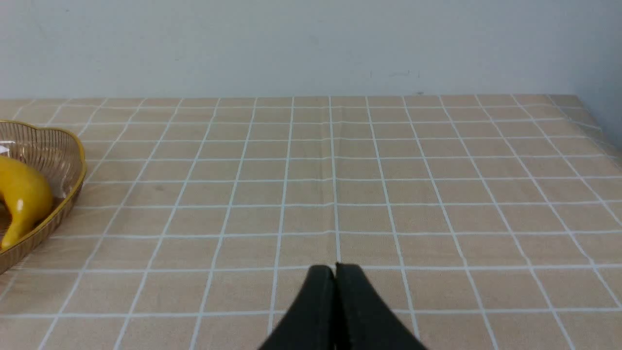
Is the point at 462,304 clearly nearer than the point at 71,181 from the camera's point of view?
Yes

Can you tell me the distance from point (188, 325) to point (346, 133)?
0.948 feet

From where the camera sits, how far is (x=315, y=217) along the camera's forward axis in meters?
0.39

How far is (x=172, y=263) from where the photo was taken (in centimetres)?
34.1

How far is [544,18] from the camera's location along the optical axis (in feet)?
1.73

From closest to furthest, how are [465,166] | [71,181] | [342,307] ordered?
[342,307] → [71,181] → [465,166]

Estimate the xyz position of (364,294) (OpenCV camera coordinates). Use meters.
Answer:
(0.010, 0.024, 0.096)

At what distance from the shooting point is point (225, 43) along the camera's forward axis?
536 millimetres

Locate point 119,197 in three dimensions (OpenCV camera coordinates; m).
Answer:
(-0.185, 0.013, 0.408)

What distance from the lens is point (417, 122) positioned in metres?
0.54

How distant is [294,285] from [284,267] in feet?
0.07

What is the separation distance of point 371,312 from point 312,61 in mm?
498

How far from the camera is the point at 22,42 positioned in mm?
529

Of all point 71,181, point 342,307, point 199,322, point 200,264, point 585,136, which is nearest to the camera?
point 342,307

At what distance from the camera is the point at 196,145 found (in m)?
0.48

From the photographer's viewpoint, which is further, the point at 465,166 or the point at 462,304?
the point at 465,166

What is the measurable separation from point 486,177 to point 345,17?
244mm

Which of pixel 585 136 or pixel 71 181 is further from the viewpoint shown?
pixel 585 136

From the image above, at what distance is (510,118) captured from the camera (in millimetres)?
551

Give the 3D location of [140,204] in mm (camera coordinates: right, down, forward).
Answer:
(-162, 19, 400)

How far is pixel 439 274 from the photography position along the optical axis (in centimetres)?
33.7

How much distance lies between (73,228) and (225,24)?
28.6 cm

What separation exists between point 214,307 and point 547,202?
0.31 m
